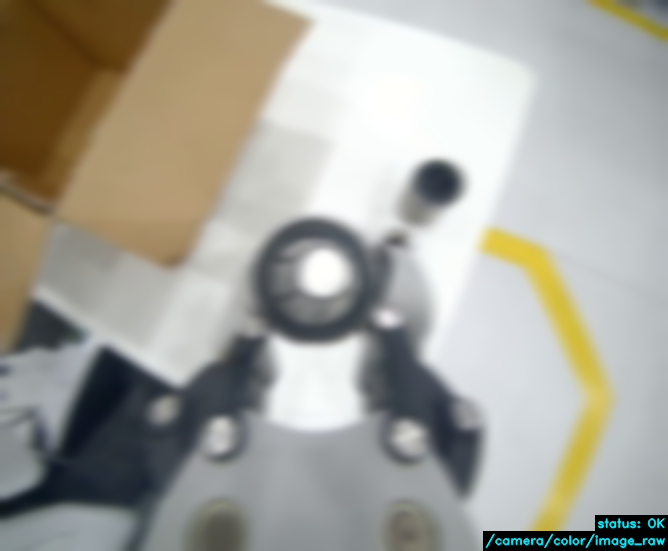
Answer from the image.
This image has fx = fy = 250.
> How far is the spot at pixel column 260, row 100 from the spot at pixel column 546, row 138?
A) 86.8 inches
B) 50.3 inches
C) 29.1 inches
B
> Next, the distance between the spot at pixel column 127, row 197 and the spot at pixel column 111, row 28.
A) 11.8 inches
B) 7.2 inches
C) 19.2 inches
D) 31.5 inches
A
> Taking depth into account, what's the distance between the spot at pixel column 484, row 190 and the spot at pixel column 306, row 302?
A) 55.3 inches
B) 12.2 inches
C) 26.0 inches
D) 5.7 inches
B
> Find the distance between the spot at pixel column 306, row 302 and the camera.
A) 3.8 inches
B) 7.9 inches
A
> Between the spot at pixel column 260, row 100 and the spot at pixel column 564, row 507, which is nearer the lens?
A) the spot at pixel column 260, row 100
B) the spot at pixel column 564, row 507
A
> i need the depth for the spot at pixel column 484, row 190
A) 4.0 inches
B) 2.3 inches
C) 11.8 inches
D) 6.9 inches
C
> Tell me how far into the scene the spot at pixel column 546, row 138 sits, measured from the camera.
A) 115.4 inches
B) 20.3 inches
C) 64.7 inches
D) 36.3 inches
D
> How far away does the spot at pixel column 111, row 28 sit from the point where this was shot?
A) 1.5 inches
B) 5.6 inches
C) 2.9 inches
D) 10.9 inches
D
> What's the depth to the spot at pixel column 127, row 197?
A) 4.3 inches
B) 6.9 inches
B
